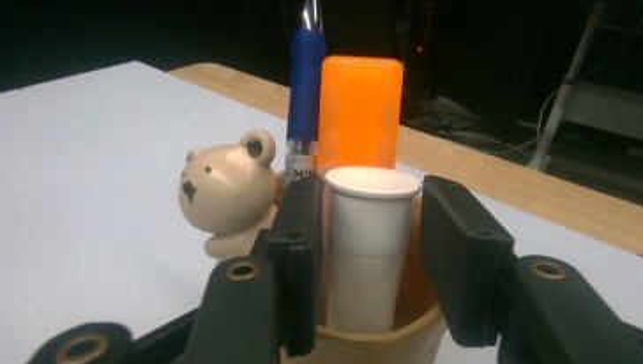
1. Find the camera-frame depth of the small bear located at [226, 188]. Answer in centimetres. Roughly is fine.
Roughly 10 cm.
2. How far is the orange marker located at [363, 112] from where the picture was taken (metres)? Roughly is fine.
Roughly 0.12 m.
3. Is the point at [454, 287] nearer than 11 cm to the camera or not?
Yes.
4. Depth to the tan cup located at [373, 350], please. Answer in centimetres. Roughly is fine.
Roughly 9 cm.
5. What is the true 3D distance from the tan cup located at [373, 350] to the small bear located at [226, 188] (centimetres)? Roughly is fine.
Roughly 5 cm.
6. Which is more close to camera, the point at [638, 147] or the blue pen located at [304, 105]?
The blue pen located at [304, 105].
